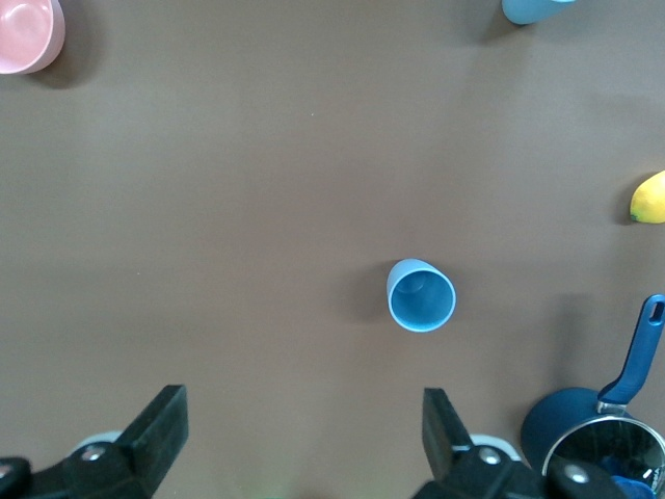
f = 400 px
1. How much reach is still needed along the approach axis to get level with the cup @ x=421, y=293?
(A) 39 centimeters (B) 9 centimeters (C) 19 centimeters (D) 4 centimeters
(A) 39 centimeters
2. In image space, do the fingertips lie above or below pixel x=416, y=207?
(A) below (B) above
(A) below
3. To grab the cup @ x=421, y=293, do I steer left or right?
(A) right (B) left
(A) right
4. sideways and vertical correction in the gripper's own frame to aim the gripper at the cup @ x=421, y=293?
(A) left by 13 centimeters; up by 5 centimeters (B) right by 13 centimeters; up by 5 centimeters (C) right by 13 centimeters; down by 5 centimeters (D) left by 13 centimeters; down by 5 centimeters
(C) right by 13 centimeters; down by 5 centimeters
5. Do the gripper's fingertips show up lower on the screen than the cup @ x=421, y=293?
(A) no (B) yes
(B) yes
